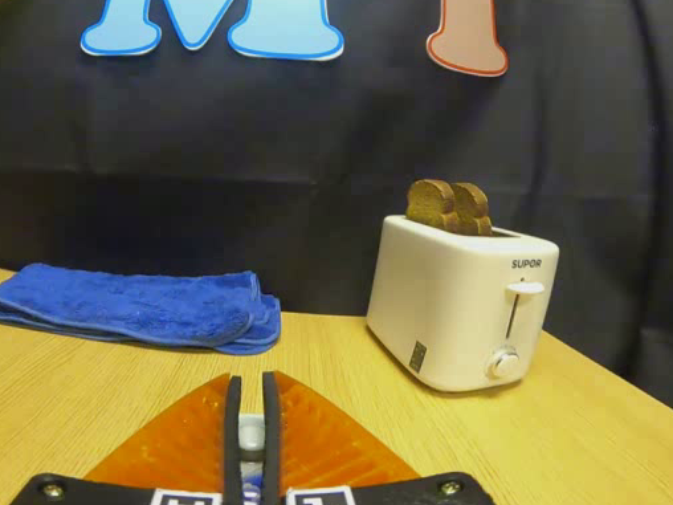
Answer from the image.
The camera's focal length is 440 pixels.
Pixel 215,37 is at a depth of 18.6 inches.
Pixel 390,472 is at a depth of 3.7 inches.
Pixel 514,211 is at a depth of 23.8 inches.
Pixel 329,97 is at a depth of 20.5 inches.
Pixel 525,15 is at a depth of 21.6 inches.
